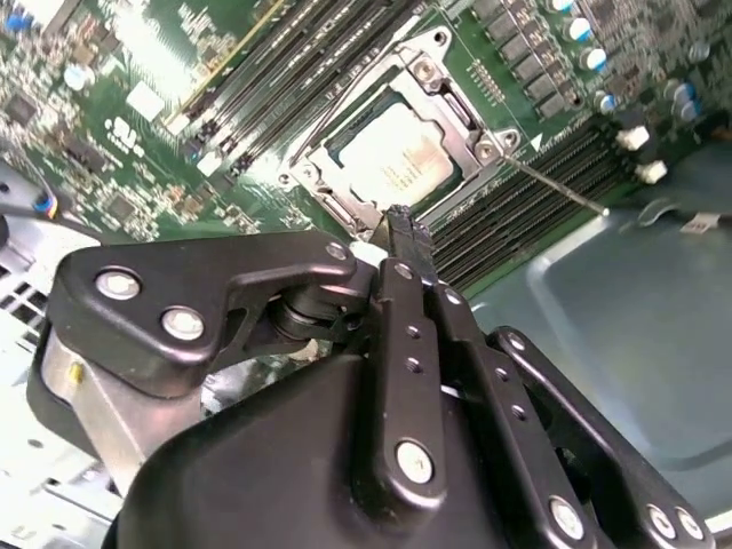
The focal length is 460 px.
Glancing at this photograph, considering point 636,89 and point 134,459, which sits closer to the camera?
point 134,459

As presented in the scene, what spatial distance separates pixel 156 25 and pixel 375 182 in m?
0.114

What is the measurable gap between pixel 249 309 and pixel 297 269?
13 millimetres

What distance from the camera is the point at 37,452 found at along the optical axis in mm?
201

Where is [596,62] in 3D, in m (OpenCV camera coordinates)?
(0.097, -0.088, 0.188)

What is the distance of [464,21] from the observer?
187mm

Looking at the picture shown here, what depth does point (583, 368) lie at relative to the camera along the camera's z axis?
0.181 m

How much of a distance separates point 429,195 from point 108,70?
15.4 cm

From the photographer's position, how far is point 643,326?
6.96 inches

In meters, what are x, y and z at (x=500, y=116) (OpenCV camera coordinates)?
(0.062, -0.071, 0.207)

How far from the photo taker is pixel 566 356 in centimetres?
19.1

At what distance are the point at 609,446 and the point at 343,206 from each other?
0.525 feet

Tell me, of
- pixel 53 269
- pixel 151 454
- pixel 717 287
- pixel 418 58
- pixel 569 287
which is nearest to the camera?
pixel 151 454

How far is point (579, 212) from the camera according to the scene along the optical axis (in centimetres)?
23.0

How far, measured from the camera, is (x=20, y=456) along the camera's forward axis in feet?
0.661

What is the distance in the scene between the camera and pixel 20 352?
23.2 cm

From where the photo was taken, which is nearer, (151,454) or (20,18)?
(151,454)

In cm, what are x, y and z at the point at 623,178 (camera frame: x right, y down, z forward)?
(12.7, -4.6, 22.0)

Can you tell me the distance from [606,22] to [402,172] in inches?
4.11

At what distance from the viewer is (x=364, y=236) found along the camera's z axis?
23.2 cm

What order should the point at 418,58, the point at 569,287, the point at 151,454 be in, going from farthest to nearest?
the point at 569,287
the point at 418,58
the point at 151,454

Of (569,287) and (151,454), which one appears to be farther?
(569,287)

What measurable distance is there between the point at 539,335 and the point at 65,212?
241 millimetres
